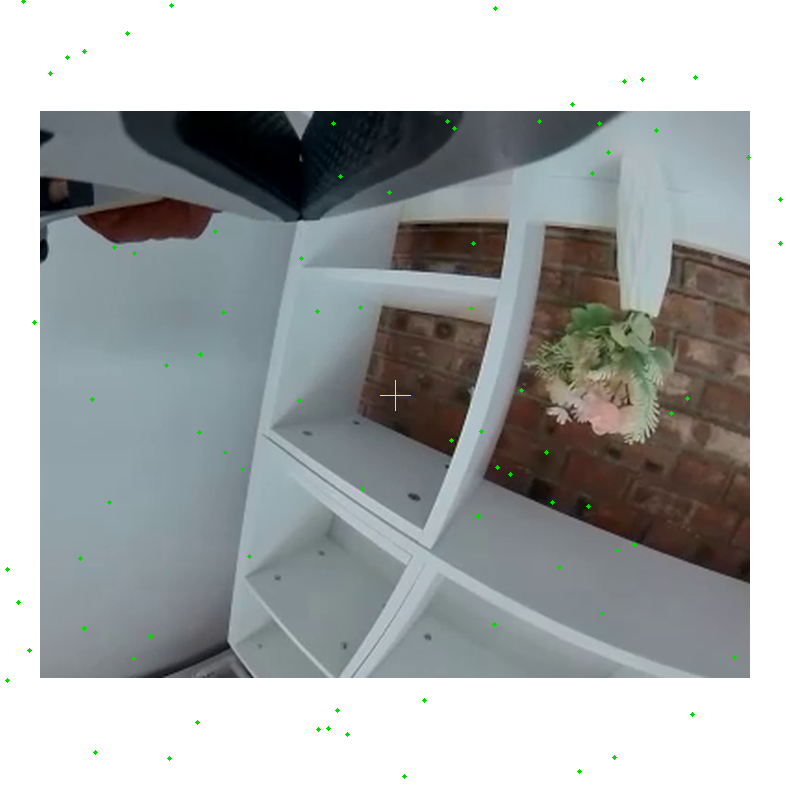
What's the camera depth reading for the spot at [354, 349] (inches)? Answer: 20.3 inches.
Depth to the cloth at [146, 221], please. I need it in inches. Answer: 4.8 inches.
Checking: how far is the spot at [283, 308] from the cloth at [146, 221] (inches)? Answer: 9.7 inches.
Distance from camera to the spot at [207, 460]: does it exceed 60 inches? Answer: Nope.
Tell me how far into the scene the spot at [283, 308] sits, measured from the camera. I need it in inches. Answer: 14.5 inches.
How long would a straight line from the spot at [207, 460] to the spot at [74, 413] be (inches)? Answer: 15.0 inches.
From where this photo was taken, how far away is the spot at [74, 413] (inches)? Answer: 13.1 inches.
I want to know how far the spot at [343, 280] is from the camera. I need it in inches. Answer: 13.0 inches.
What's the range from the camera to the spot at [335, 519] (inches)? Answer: 25.8 inches.
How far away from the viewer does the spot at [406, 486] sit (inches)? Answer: 14.3 inches.
